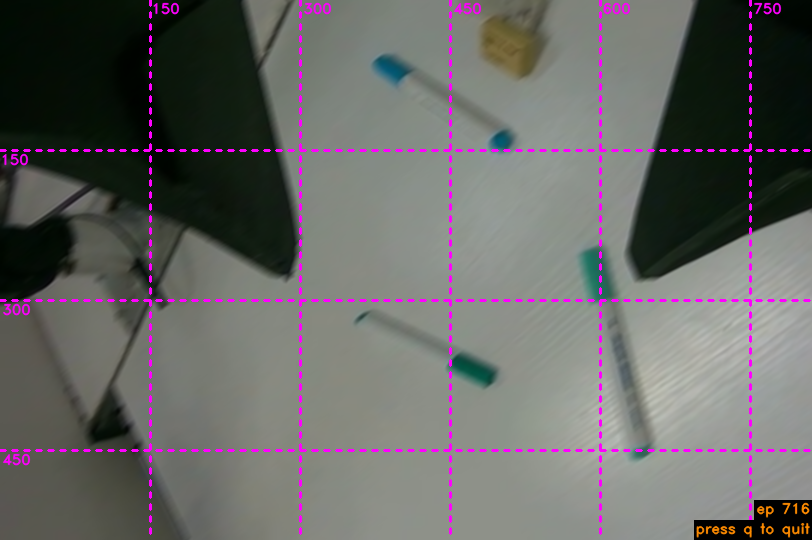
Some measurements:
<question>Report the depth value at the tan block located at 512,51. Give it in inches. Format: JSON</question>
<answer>{"value_in": 13.1}</answer>
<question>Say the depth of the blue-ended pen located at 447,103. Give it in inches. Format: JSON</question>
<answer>{"value_in": 14.9}</answer>
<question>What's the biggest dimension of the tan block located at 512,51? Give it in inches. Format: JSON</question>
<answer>{"value_in": 1.4}</answer>
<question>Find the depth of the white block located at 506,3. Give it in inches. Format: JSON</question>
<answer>{"value_in": 13.3}</answer>
